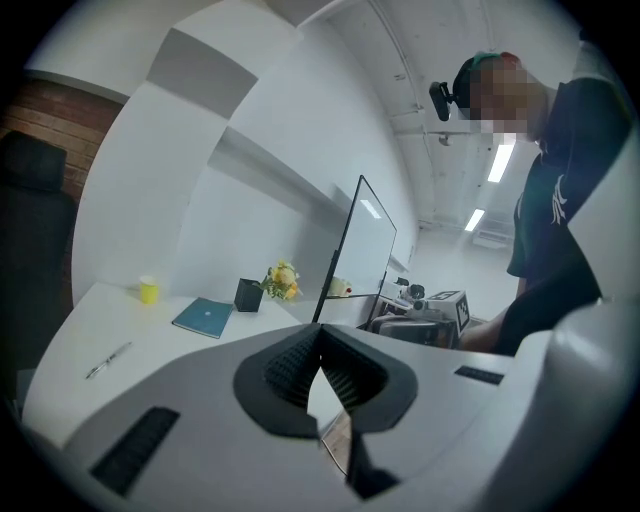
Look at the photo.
- the point at 204,241 depth (from camera): 63 cm.
- d(the point at 266,190, the point at 204,241): 44 cm.
- depth reading for the point at 275,307: 72 cm.
- distance camera to the point at 375,201: 121 cm.
- estimated 3D distance, the point at 275,311 to the point at 197,252: 48 cm.
- the point at 266,190 depth beyond the point at 273,132: 21 cm.
- estimated depth of the point at 197,252: 61 cm.
